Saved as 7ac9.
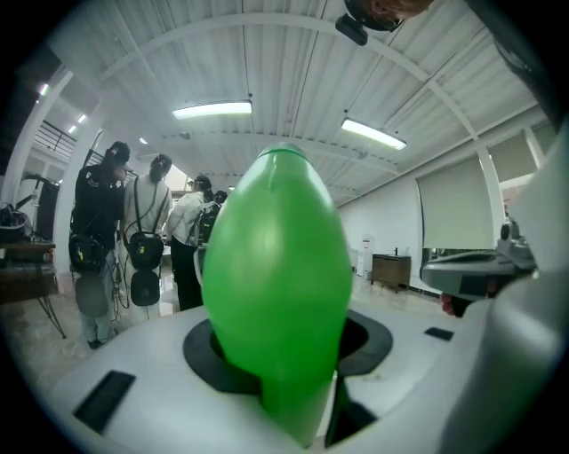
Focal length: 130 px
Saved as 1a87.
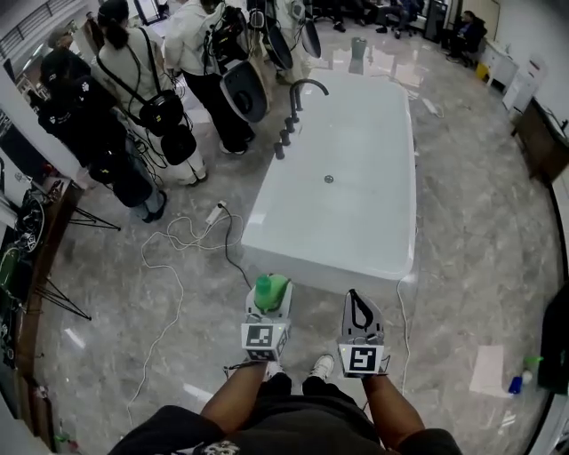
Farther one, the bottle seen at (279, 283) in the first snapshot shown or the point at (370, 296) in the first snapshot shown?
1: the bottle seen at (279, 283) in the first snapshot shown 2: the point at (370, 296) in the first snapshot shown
2
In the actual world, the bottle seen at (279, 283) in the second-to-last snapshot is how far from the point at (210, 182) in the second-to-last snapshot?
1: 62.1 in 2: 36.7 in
1
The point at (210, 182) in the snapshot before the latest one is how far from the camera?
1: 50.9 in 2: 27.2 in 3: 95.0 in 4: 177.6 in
1
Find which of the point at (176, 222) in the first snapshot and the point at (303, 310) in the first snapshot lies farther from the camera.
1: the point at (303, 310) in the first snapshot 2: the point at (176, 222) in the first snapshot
2
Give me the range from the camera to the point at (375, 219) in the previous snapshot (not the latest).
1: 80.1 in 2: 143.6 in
2
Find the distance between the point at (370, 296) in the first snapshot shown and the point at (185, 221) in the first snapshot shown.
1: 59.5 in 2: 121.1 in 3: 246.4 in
2
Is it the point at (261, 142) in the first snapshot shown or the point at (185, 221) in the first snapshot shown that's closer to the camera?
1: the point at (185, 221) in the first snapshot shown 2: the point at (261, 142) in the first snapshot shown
1
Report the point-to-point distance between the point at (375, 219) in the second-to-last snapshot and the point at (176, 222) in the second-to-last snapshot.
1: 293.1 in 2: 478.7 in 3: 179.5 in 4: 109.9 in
3
